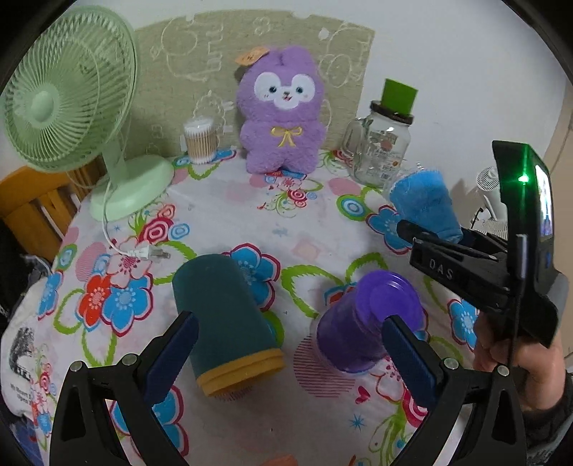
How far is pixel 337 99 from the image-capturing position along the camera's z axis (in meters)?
0.34

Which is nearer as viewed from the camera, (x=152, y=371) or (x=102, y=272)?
(x=152, y=371)

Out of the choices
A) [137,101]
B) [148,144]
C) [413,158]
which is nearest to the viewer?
[137,101]

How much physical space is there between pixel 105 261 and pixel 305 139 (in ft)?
1.08

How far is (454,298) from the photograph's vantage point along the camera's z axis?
22.3cm

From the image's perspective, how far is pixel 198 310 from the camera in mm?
143

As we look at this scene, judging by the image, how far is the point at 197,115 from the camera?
325 millimetres

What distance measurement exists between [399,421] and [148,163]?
0.50 metres

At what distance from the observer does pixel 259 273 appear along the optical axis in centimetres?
22.7

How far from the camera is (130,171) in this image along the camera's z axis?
296mm

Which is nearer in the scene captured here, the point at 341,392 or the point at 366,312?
the point at 366,312

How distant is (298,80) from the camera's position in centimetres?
25.8

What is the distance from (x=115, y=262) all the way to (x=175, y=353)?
21.5 cm

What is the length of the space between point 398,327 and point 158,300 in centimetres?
21.3

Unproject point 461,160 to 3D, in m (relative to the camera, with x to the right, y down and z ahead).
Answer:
(0.545, -0.281, 0.487)

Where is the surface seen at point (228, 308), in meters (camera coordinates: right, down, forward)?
(-0.041, 0.041, 0.145)

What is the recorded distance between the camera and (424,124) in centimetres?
39.7

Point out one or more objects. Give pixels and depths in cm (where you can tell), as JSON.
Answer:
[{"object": "green cap", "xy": [399, 97], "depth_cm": 22.9}, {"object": "purple plush rabbit", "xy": [282, 111], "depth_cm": 27.0}, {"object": "cotton swab jar", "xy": [201, 143], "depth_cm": 32.5}, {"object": "green desk fan", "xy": [68, 118]}, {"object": "purple cup", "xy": [365, 322], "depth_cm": 12.1}]
